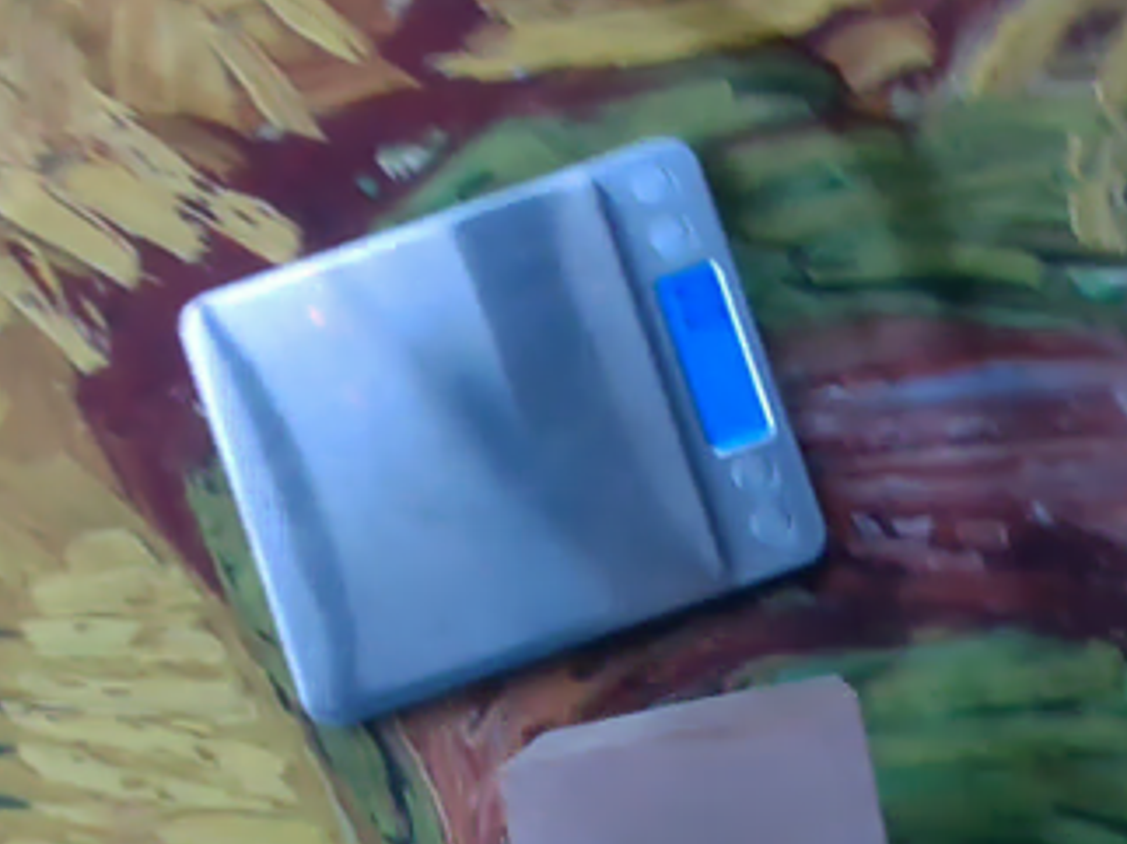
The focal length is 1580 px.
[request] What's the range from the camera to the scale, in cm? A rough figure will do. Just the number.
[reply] 36
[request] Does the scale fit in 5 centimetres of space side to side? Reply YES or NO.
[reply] NO
